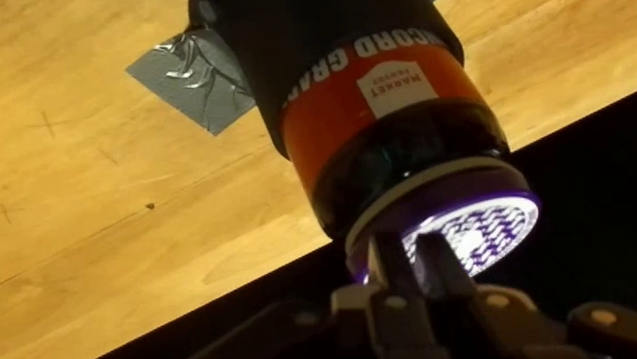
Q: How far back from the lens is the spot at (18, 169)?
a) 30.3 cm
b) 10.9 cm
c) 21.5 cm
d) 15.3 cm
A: a)
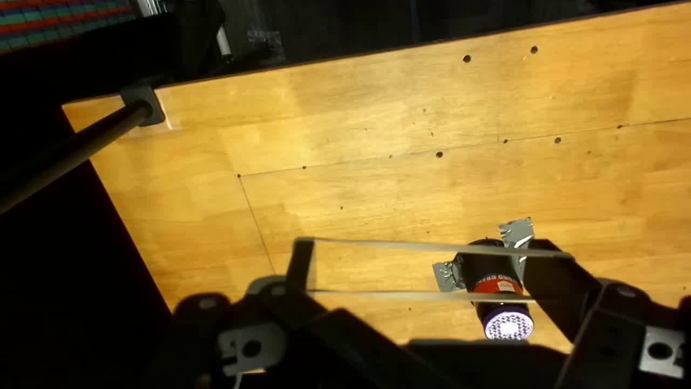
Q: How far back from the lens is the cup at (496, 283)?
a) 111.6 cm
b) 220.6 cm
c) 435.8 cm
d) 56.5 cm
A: d)
